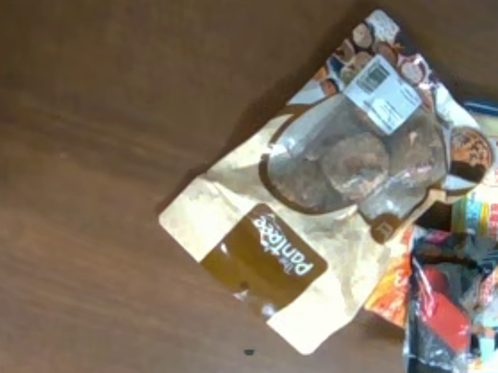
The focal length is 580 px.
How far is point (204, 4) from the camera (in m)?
0.424
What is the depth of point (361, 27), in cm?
43.7
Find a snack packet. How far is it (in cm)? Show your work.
Pixel: (290, 220)
Edge pixels: (230, 289), (443, 88)
Span in the image = sqrt((443 - 230)^2 + (289 - 88)^2) = 293 px
Actual span: about 22.1 cm
Distance = focal length * actual span / span in the image = 580 * 22.1 / 293 = 43.7 cm
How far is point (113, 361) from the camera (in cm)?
43.2
